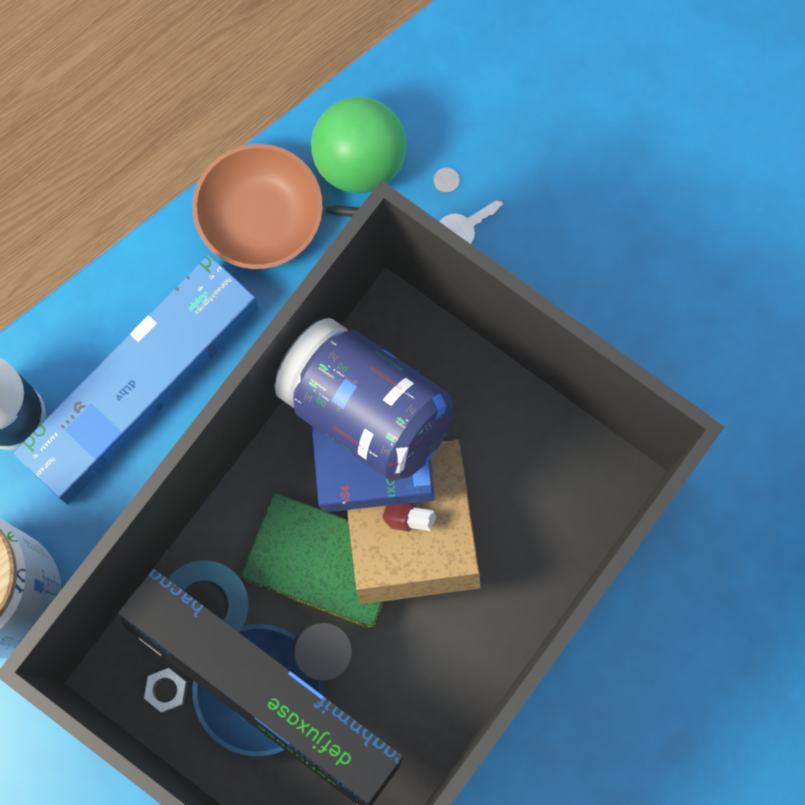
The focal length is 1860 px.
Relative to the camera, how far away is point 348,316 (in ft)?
4.302

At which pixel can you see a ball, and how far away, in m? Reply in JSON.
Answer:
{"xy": [358, 144], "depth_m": 1.270}

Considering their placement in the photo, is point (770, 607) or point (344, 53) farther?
point (344, 53)

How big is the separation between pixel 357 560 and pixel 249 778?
168 mm

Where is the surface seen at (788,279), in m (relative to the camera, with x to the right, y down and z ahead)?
(0.273, -0.087, 1.320)

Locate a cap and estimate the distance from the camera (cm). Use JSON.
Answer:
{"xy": [321, 651], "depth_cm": 120.9}

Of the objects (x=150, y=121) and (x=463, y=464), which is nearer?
(x=463, y=464)

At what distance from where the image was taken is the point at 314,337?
1.164 metres

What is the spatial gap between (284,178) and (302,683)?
37.7 centimetres

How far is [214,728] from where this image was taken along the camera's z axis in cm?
123.1

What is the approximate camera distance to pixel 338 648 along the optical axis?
1.211 m

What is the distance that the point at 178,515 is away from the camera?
1234 millimetres

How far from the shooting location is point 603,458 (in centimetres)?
129.3

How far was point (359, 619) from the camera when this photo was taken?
4.086ft

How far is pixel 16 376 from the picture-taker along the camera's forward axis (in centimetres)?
121.3

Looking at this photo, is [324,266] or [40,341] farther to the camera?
[40,341]

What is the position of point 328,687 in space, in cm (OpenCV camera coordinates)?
(-5.0, 19.3, 126.3)

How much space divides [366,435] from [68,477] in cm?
23.5

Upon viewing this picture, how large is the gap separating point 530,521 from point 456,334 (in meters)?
0.141
